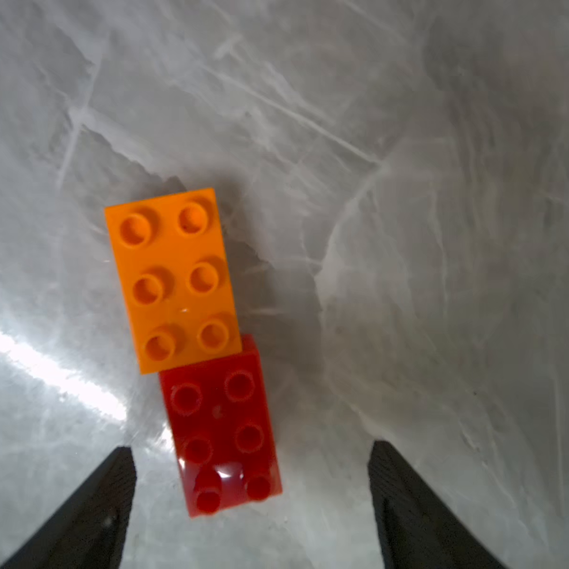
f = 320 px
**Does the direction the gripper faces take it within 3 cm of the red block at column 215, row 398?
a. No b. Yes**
b. Yes

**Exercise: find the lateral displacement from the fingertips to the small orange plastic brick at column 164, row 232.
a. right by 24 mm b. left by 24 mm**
b. left by 24 mm

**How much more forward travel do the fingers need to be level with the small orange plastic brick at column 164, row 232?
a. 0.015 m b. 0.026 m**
b. 0.026 m

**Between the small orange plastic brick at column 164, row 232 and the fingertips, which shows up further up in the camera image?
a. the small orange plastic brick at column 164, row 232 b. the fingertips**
a. the small orange plastic brick at column 164, row 232

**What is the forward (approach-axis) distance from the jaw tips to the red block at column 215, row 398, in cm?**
1.3 cm.

